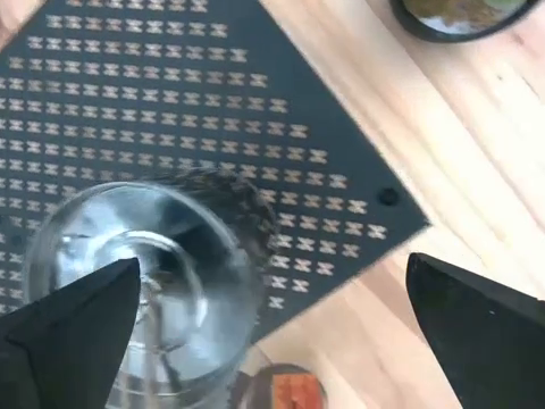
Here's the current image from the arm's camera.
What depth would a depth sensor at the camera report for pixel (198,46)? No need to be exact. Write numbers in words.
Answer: Eighteen centimetres.
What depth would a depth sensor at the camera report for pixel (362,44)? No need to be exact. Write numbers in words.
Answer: Thirty-one centimetres.
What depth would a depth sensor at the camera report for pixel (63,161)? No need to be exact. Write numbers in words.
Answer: Twenty centimetres.
